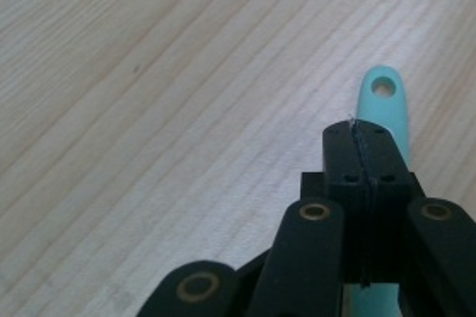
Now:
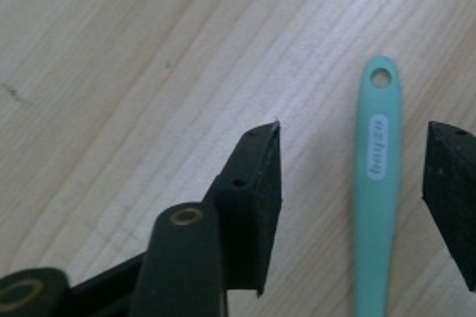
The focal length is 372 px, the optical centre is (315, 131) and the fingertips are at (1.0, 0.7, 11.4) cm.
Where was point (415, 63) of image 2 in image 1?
[422, 76]
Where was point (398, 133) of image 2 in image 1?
[406, 151]
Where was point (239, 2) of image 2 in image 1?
[228, 8]
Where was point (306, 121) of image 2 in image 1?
[295, 135]
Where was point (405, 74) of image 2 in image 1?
[411, 86]
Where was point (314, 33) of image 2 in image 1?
[309, 40]
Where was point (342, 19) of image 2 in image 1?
[340, 28]
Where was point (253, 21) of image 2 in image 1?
[241, 27]
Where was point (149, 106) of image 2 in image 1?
[105, 113]
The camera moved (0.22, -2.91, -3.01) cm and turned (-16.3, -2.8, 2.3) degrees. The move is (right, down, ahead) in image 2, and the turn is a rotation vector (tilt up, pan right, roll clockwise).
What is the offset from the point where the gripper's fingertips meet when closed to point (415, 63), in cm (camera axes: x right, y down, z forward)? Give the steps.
In image 1: (422, 76)
Lens distortion: small
Corrected for the turn = (422, 76) rotated by (16.3, 2.8, -2.3) degrees = (448, -47)
Parallax in y = -47 − 63 = -110 px
Pixels from centre = -47 − 131 = -178 px
Depth = (focal length × move down − pixels from centre × move ahead) / parallax = (372 × (-2.91) − (-178) × (-3.01)) / (-110) = (-1082.52 − 535.78) / (-110) = -1618.3 / (-110) = 14.7 cm
Right of the camera = (x − centre x) × depth / focal length = (415 − 315) × 14.7 / 372 = 4.0 cm
Down from the camera = (y − centre y) × depth / focal length = (63 − 131) × 14.7 / 372 = -2.7 cm
From the fingertips = (right, down, depth) − fingertips = (4.0, -2.7, 14.7) − (1.0, 0.7, 11.4) = (3.0, -3.4, 3.3) cm
Would closing now pinch that exact spot? no
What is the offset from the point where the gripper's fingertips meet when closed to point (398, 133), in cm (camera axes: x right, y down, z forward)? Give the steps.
In image 1: (406, 151)
Lens distortion: small
Corrected for the turn = (406, 151) rotated by (16.3, 2.8, -2.3) degrees = (427, 39)
Parallax in y = 39 − 133 = -94 px
Pixels from centre = 39 − 131 = -92 px
Depth = (focal length × move down − pixels from centre × move ahead) / parallax = (372 × (-2.91) − (-92) × (-3.01)) / (-94) = (-1082.52 − 276.92) / (-94) = -1359.44 / (-94) = 14.5 cm
Right of the camera = (x − centre x) × depth / focal length = (398 − 315) × 14.5 / 372 = 3.2 cm
Down from the camera = (y − centre y) × depth / focal length = (133 − 131) × 14.5 / 372 = 0.1 cm
From the fingertips = (right, down, depth) − fingertips = (3.2, 0.1, 14.5) − (1.0, 0.7, 11.4) = (2.2, -0.6, 3.1) cm
Would closing now pinch that exact spot? no
